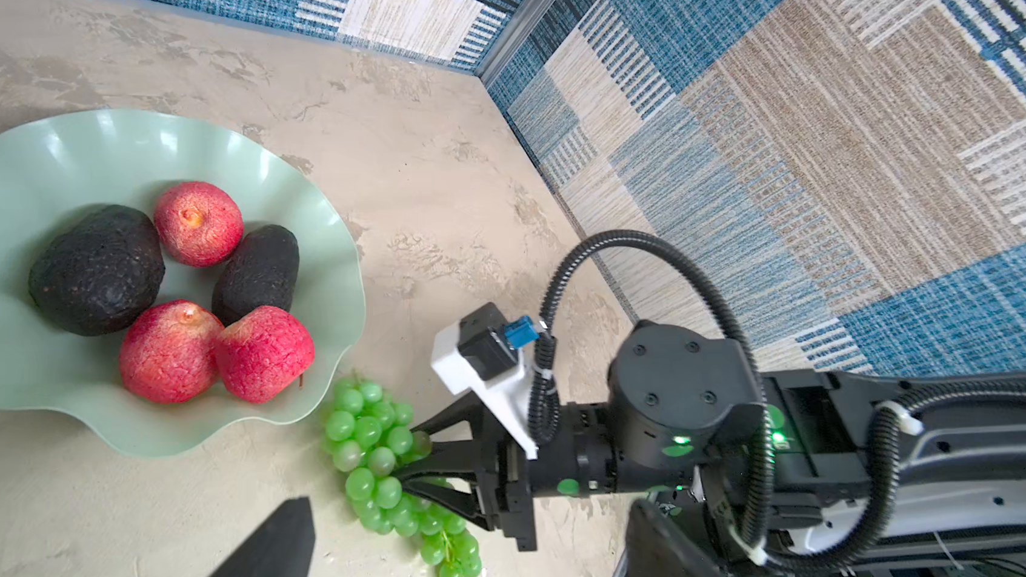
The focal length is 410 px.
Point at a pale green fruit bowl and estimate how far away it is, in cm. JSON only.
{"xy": [67, 163], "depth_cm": 25.5}
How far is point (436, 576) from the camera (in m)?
0.319
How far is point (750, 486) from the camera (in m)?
0.231
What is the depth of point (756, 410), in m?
0.203
